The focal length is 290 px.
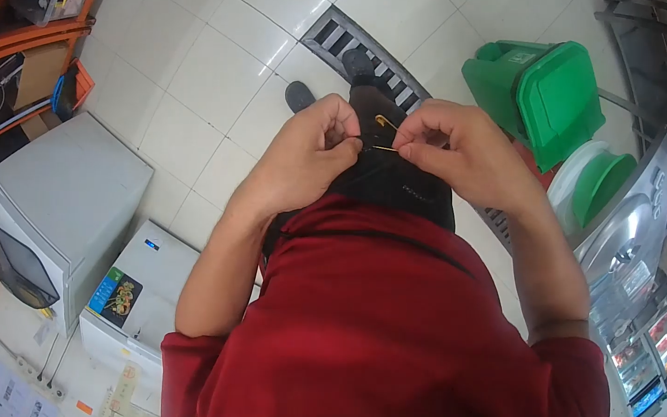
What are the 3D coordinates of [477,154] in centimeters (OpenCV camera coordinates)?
(11.7, -4.2, 20.6)

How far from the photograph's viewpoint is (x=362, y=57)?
43.19 inches

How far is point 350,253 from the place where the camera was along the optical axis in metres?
0.264

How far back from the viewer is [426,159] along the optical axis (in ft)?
0.791

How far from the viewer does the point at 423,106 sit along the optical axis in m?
0.229

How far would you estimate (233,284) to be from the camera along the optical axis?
0.932 feet

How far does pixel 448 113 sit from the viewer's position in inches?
8.41

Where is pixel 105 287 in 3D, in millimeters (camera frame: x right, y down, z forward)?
(-1142, 419, 1060)

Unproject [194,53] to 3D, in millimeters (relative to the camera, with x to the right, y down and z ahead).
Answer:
(-630, -708, 1053)

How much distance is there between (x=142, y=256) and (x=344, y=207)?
1549mm

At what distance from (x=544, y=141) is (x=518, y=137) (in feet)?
0.340

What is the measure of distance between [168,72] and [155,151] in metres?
0.471

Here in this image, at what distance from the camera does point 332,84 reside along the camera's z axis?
3.763ft

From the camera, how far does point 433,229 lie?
0.309 metres

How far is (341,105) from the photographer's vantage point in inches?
10.52
